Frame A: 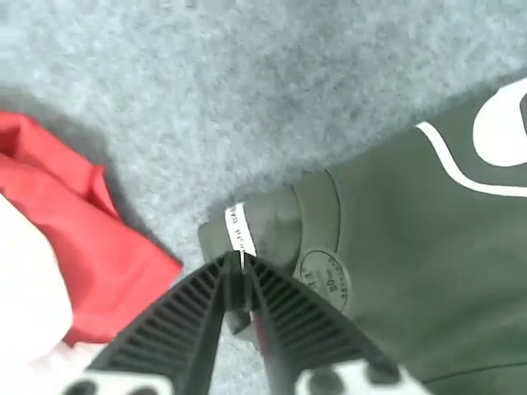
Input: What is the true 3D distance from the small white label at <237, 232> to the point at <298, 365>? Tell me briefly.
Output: About 115 mm.
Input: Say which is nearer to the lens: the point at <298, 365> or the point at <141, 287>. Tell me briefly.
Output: The point at <298, 365>, it seems.
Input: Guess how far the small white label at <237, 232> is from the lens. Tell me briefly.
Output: About 192 mm from the camera.
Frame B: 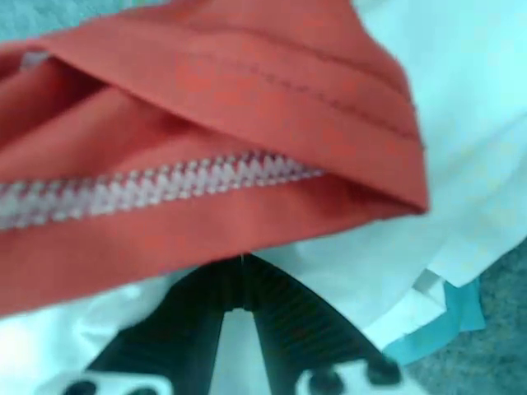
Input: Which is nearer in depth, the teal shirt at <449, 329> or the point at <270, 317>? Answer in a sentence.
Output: It looks like the point at <270, 317> is nearer.
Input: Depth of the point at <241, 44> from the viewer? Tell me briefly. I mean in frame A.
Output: Roughly 193 mm from the viewpoint.
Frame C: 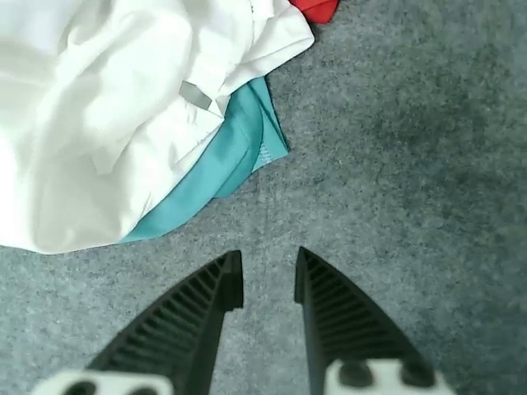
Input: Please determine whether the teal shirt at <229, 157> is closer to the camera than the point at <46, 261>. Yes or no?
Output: Yes.
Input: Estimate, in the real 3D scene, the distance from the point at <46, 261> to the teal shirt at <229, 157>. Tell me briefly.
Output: approx 170 mm
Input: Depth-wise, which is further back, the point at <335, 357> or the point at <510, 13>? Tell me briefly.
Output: Looks like the point at <510, 13>.
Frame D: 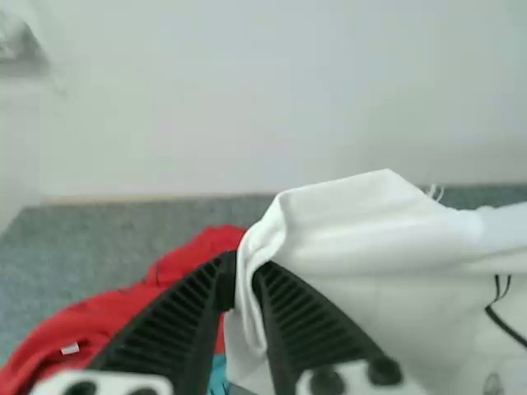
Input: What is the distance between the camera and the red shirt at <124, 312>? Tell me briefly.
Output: Looks like 396 mm.
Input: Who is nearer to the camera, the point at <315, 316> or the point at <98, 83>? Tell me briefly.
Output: Going with the point at <315, 316>.
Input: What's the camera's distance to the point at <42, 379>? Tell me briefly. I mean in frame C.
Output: 287 mm or so.
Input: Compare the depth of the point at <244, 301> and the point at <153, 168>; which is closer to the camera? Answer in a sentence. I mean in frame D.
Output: I'd say the point at <244, 301>.
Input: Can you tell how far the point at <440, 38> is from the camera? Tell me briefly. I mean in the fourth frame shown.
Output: 391 mm from the camera.
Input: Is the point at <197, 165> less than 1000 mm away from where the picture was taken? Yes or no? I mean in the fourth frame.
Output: Yes.
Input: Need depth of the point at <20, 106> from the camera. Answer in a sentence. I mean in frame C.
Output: Its depth is about 175 mm.
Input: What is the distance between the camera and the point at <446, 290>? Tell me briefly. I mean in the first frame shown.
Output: About 193 mm from the camera.
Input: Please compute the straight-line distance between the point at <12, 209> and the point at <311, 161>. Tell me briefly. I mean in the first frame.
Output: Looks like 148 mm.
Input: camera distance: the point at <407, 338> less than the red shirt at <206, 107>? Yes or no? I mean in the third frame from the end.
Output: No.
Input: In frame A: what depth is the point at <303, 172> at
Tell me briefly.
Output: Around 197 mm.
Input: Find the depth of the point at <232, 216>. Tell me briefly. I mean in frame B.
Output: 64 mm or so.
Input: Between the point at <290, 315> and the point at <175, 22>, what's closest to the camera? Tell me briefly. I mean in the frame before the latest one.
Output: Should be the point at <175, 22>.
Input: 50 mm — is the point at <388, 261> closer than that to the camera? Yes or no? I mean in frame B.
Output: No.
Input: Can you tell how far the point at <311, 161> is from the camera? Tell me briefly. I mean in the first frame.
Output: Roughly 196 mm.
